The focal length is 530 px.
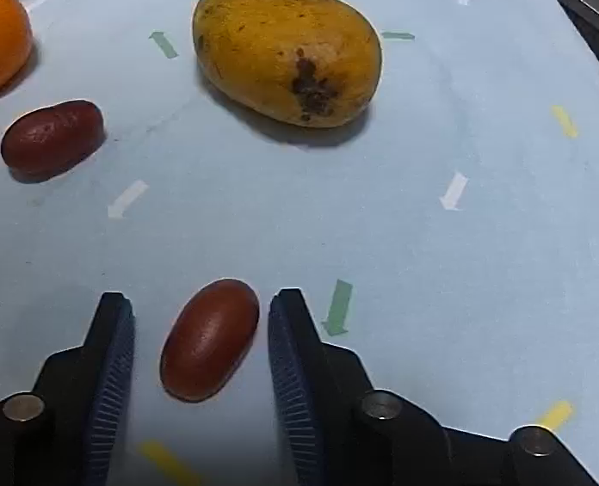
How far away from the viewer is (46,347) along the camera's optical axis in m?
0.119

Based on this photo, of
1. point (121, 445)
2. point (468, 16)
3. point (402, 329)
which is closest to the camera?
point (121, 445)

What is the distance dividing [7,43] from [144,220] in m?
0.081

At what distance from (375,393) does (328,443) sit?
1.3 centimetres

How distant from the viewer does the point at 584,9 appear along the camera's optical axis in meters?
0.364

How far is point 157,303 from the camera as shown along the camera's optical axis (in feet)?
0.426

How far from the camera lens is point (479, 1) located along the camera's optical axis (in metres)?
0.213

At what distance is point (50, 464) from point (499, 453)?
0.070m

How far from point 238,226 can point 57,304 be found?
0.173 ft

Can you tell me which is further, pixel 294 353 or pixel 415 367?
pixel 415 367

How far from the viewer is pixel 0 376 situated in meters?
0.113

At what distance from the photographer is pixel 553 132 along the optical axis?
173mm

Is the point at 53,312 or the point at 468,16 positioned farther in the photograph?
the point at 468,16

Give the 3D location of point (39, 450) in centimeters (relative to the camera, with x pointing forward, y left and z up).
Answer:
(7.0, 3.8, -3.3)

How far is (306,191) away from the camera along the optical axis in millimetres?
152

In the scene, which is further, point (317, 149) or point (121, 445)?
point (317, 149)

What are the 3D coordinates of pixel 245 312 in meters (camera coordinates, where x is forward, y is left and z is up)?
(0.120, 0.012, -0.016)

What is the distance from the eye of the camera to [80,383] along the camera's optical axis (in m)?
0.085

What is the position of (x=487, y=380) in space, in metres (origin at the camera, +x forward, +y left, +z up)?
(0.127, -0.049, -0.036)

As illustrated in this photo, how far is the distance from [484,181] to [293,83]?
0.068 metres

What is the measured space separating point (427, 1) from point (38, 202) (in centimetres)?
17.6

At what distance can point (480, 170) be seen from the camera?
16.1 cm

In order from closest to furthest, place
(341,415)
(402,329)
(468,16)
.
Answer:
1. (341,415)
2. (402,329)
3. (468,16)
